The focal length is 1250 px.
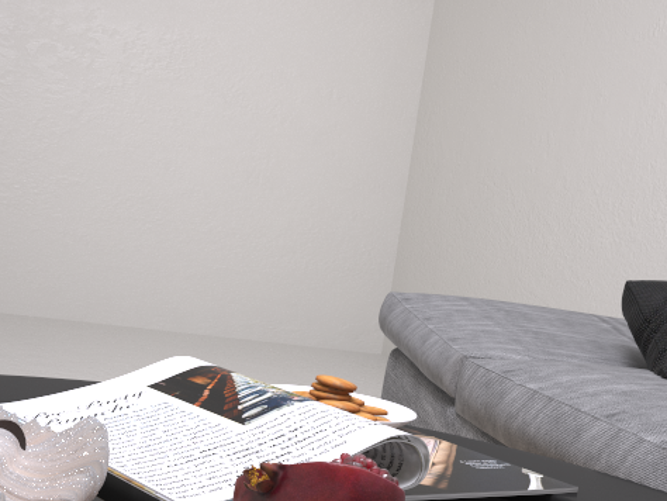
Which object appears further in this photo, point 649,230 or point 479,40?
point 479,40

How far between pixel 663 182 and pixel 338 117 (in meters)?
2.32

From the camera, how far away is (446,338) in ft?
7.07

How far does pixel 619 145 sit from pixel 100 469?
342 cm

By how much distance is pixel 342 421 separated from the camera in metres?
0.92

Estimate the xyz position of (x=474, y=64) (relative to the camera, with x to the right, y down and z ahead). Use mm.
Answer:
(600, -792, 5235)

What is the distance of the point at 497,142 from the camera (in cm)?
490

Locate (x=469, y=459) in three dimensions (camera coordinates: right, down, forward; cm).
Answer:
(12, 18, 107)

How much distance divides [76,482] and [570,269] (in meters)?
3.58

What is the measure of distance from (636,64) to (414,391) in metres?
2.06

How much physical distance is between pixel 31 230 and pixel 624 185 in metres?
2.67

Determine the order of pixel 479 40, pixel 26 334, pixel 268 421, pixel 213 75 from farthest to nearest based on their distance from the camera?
1. pixel 213 75
2. pixel 479 40
3. pixel 26 334
4. pixel 268 421

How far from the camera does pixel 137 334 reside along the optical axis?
17.5 feet

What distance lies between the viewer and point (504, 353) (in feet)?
6.86

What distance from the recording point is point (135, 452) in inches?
35.6

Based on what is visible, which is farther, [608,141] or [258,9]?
[258,9]

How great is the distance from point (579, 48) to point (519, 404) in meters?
2.75

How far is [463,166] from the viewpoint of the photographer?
521 cm

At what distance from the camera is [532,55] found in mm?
4686

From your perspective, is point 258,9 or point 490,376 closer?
point 490,376

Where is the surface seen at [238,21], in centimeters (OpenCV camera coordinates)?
(-43, -103, 558)

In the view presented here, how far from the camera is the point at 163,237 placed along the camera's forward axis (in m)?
5.56

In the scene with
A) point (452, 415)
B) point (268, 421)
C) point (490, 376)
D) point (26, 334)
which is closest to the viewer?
point (268, 421)
